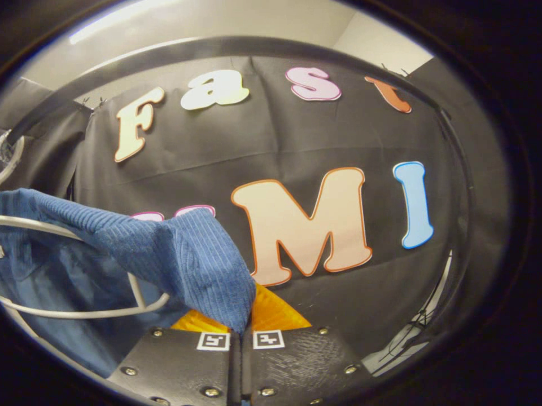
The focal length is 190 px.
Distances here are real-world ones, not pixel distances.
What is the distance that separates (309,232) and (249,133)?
13.45 inches

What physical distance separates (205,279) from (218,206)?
0.376 meters

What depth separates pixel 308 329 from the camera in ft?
0.217

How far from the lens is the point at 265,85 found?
0.514m

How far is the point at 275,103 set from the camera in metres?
0.500

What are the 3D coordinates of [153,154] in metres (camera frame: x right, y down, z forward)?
(-0.380, -0.191, 0.487)

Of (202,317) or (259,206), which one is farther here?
(259,206)

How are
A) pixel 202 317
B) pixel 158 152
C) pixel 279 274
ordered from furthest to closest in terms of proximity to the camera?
pixel 158 152, pixel 279 274, pixel 202 317

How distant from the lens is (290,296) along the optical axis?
425 millimetres

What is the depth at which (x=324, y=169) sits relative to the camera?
0.456 meters

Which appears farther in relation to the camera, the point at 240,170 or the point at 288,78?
the point at 288,78

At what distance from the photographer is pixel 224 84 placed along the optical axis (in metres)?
0.509

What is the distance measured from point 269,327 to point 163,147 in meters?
0.611

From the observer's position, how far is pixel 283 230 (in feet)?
1.438

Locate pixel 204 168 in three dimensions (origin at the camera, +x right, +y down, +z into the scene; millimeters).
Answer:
(-185, -111, 475)

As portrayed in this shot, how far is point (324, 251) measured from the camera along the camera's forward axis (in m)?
0.443

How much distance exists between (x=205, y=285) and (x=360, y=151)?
532 mm

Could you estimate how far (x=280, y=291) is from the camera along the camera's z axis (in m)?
0.427

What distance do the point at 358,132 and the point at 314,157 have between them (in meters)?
0.196

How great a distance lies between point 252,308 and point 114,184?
27.18 inches

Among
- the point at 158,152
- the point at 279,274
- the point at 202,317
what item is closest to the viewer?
the point at 202,317

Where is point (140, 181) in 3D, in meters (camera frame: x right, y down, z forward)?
(-0.422, -0.084, 0.478)

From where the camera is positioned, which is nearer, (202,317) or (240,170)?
(202,317)
